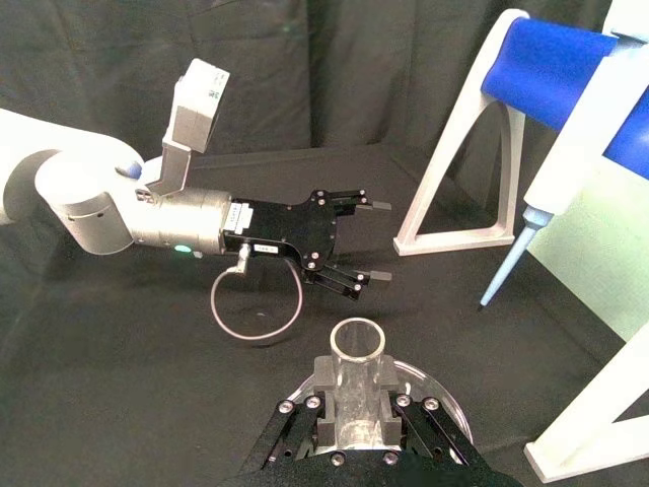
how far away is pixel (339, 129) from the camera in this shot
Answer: 766 millimetres or so.
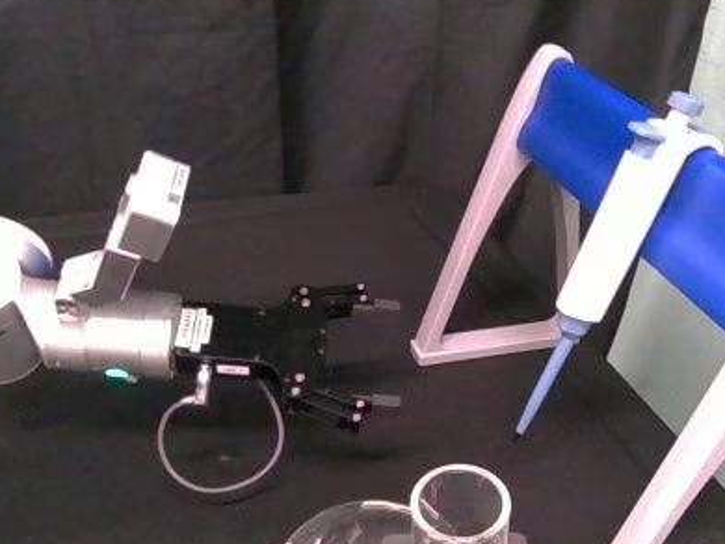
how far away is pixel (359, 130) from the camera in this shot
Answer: 898 millimetres or so.
